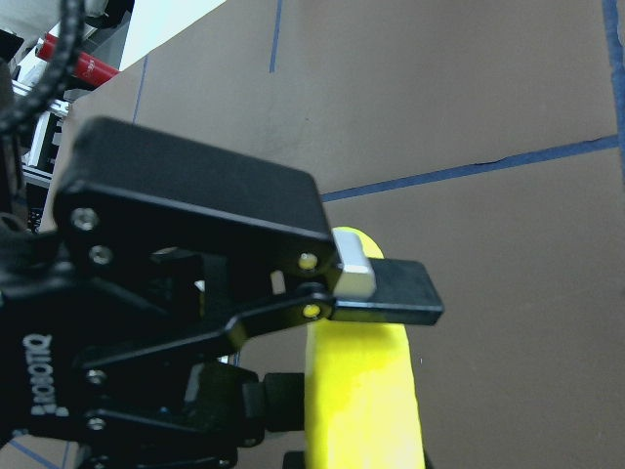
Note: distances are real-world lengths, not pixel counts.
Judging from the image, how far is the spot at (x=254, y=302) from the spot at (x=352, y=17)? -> 52.0 cm
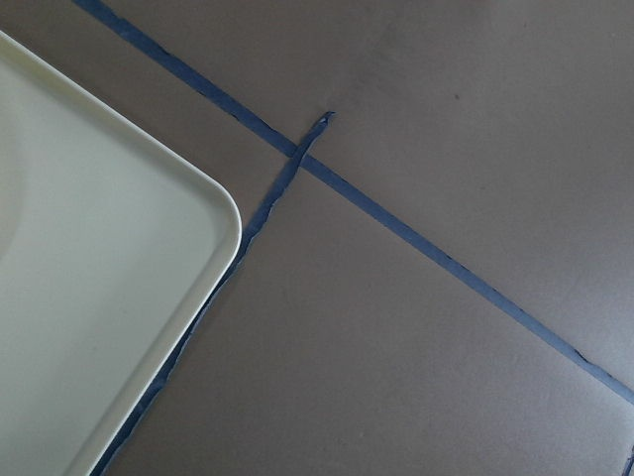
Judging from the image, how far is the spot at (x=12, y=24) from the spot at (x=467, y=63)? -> 29.8 cm
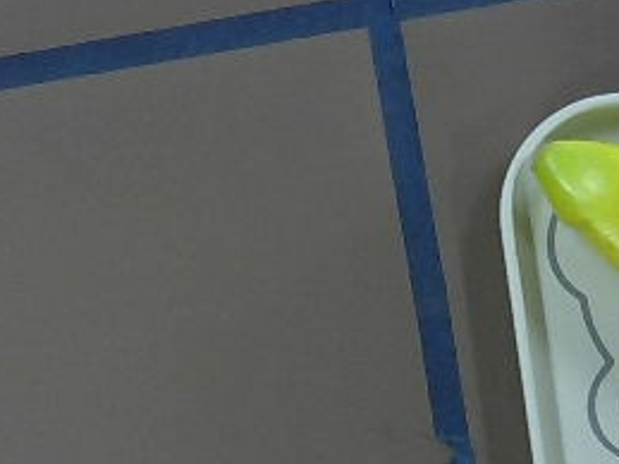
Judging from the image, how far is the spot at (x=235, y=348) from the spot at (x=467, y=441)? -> 7.6 cm
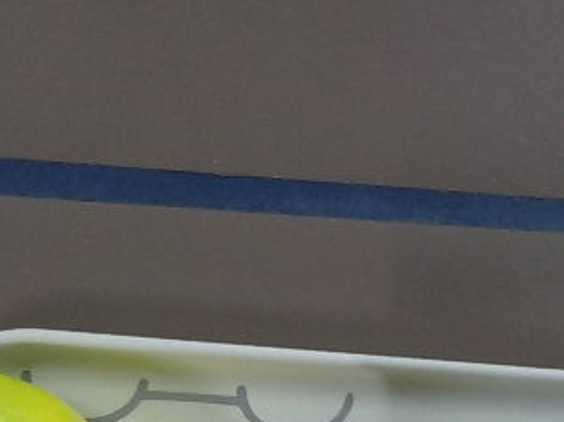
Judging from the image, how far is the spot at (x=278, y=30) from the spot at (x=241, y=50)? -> 1.2 cm
